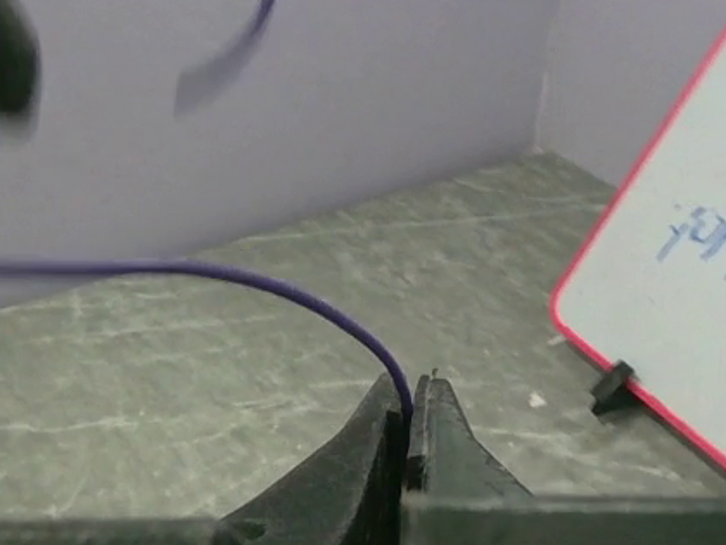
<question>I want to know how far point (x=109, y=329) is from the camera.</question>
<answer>Depth: 619 mm.</answer>
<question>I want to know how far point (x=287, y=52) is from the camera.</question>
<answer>Depth: 692 mm.</answer>
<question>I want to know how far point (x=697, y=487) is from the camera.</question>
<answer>Depth: 442 mm.</answer>
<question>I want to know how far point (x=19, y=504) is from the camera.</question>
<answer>Depth: 477 mm.</answer>
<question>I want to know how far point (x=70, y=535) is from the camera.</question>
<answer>Depth: 34 mm.</answer>
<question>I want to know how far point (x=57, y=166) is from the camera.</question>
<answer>Depth: 647 mm.</answer>
